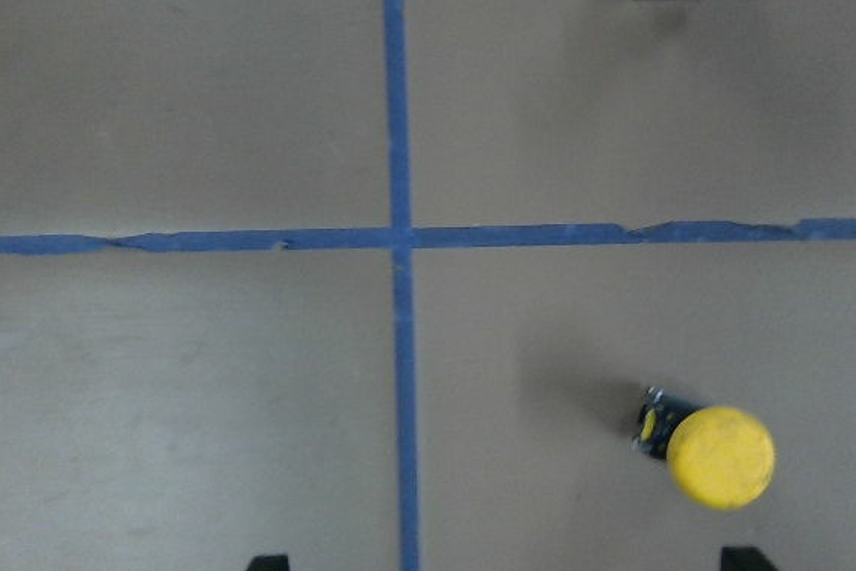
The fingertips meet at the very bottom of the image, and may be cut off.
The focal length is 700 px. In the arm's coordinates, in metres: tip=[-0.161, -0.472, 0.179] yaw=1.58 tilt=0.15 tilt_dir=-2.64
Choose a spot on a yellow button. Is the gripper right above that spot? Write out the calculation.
Yellow button: at (720, 450)
Where the gripper would land: (504, 442)
Gap right in the image ≈ 0.080 m
Gap up in the image ≈ 0.008 m
Image right, in the arm's axes = (cos(yaw), sin(yaw)) = (cos(1.58), sin(1.58)) = (-0.009, 1.000)
Image up, in the arm's axes = (-sin(yaw), cos(yaw)) = (-1.000, -0.009)
Move = gap right × image right + gap up × image up = 0.080 × (-0.009, 1.000) + 0.008 × (-1.000, -0.009) = (-0.009, 0.080) m
New position = tip + move = (-0.161, -0.472) + (-0.009, 0.080) = (-0.170, -0.392) m
Length of the move = √((-0.009)² + 0.080²) = 0.081 m
Lined up (within 0.02 m)? 0.081 ≥ 0.02, so no
